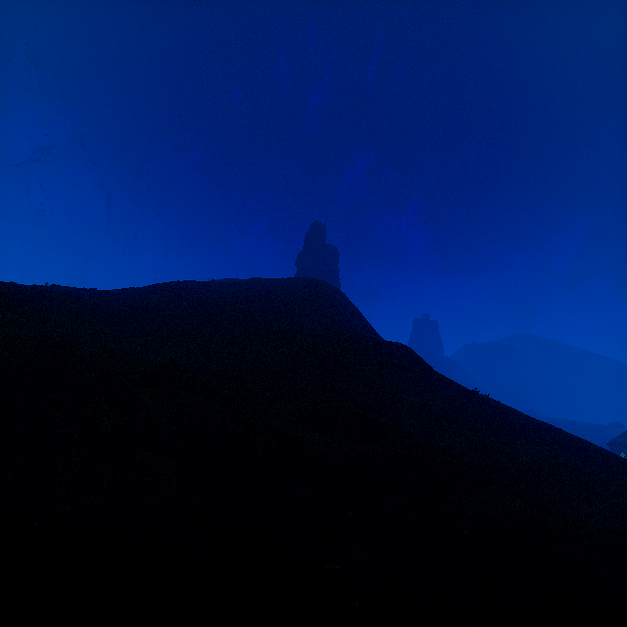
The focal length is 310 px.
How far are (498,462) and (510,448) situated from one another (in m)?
4.93

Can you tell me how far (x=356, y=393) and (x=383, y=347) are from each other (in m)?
8.72

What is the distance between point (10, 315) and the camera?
17781mm

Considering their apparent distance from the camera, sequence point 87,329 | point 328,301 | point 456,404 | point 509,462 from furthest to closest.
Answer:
point 328,301
point 456,404
point 87,329
point 509,462

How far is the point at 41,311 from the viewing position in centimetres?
2056

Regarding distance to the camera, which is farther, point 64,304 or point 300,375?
point 64,304

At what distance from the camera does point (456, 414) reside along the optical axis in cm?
2520

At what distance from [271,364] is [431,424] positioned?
13.2 meters

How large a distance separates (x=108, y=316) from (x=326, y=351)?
1751 centimetres

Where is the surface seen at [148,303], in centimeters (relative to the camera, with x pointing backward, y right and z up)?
(-3253, -1713, 107)

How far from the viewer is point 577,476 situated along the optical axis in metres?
19.7

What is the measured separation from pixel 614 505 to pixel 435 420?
1041cm

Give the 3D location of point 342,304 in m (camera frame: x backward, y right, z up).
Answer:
(-44.16, 4.07, 1.31)

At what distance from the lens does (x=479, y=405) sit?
1067 inches

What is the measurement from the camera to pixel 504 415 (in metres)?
27.1

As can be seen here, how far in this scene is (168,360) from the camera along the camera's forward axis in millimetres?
19859

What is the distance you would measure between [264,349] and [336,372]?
19.3ft

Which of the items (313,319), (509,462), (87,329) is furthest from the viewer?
(313,319)

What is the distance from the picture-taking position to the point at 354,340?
90.2 ft

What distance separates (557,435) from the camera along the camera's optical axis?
86.6 ft

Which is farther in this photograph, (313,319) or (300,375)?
(313,319)

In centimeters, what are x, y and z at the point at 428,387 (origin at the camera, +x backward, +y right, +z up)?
(-2742, 1007, -647)

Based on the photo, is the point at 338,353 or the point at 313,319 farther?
the point at 313,319
